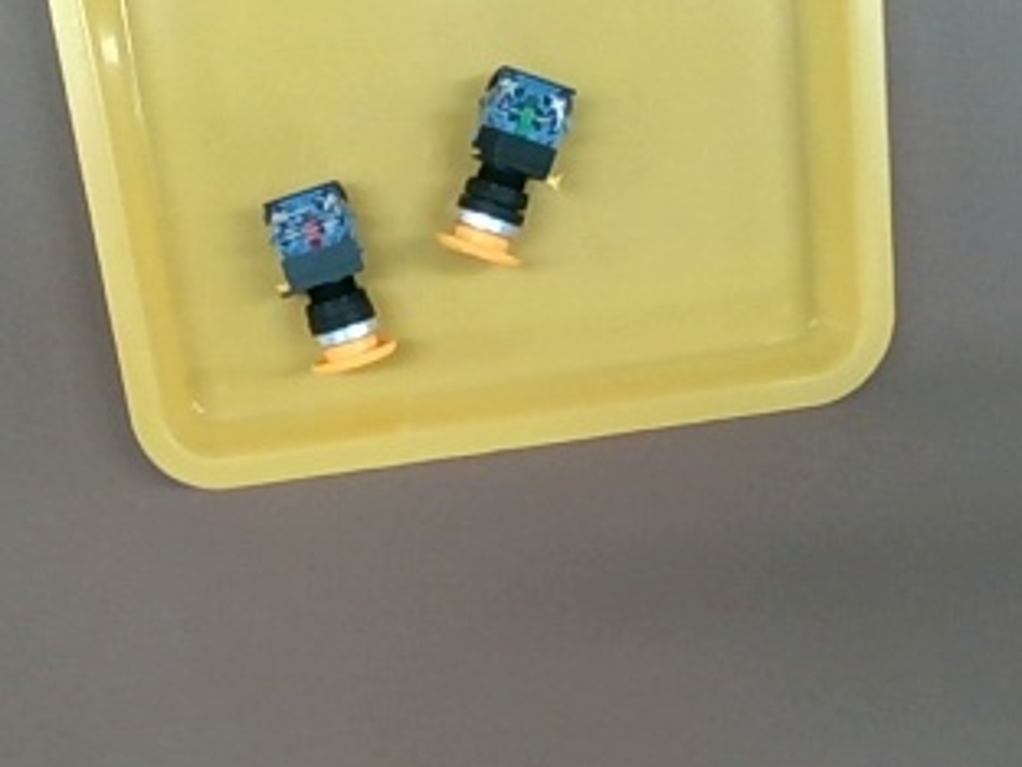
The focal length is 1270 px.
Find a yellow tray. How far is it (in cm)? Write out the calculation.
Position in the image: (152, 145)
Endpoints: (81, 179), (885, 63)
Size in pixels = √((885 - 81)² + (179 - 63)²) = 812 px
Real size ≈ 33.4 cm
Depth = focal length × real size / size in pixels = 1270 × 33.4 / 812 = 52.2 cm
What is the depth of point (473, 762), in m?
0.620
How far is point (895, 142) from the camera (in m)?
0.547
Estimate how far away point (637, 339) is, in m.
0.571
